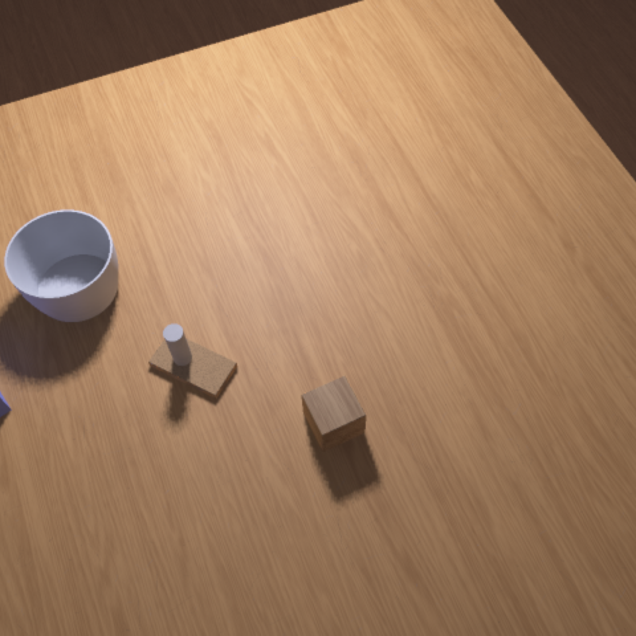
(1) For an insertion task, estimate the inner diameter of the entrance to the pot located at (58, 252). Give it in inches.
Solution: 4.0
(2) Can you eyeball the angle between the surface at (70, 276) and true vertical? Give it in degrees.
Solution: 90
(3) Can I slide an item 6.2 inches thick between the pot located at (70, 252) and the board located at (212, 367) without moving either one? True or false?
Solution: False.
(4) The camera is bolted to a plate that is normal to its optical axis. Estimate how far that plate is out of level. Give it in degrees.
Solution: 29
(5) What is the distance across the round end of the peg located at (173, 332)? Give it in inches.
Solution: 0.7
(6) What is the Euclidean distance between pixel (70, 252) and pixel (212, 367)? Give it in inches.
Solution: 8.4
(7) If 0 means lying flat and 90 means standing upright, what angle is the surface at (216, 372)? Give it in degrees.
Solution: 0
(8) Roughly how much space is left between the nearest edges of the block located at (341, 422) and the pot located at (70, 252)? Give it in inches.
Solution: 9.0
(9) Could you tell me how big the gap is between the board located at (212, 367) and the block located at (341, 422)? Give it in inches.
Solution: 3.3
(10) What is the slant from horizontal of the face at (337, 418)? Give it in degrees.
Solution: 1
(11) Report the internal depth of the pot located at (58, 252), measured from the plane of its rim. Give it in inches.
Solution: 2.5
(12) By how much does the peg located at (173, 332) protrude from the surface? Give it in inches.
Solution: 2.1
